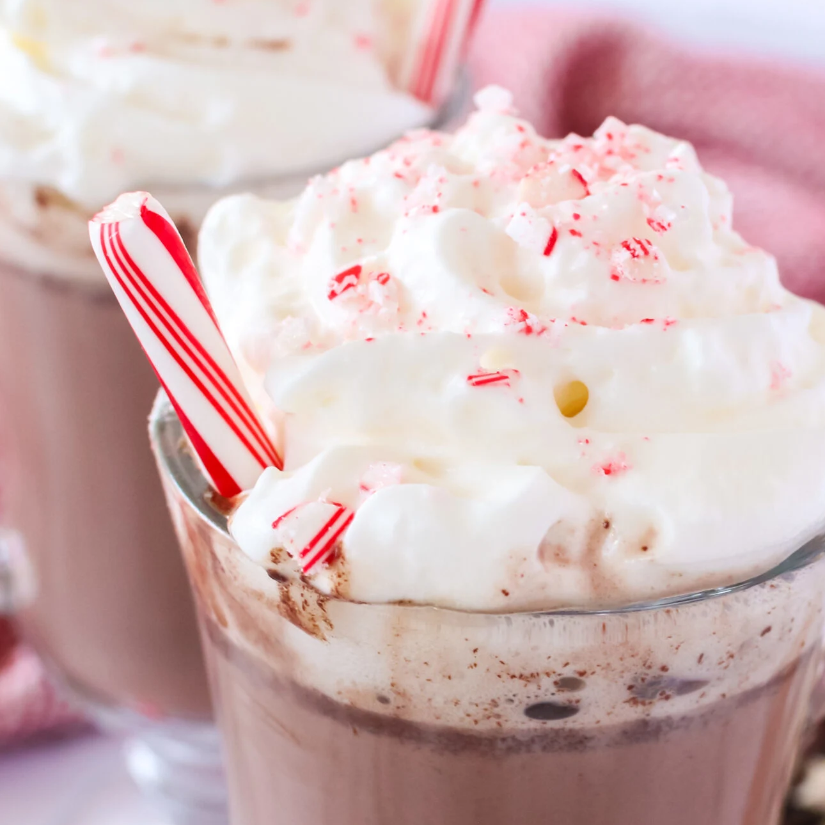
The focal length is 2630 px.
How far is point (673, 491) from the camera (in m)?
0.268
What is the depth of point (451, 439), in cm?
27.4
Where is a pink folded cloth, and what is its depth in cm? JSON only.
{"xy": [733, 130], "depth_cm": 60.6}
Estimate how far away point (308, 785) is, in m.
0.297
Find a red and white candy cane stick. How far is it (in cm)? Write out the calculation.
Pixel: (183, 338)
Opposite edges: (114, 201), (249, 485)
Span in the image = √((249 - 114)² + (485 - 201)²) = 314 px
Real span ≈ 3.3 cm
Depth = focal length × real span / span in the image = 2630 × 3.3 / 314 = 27.6 cm
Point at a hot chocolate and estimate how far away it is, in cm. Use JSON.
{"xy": [432, 655], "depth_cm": 27.3}
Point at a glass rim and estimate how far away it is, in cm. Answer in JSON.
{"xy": [804, 556], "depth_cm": 27.9}
